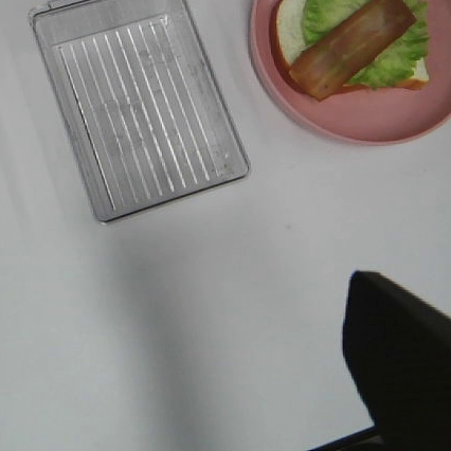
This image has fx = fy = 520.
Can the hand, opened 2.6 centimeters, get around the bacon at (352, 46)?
no
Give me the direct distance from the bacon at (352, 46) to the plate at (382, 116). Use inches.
3 inches
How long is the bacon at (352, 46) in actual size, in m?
0.12 meters
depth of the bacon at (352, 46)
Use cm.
47 centimeters
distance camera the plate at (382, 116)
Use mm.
484 millimeters
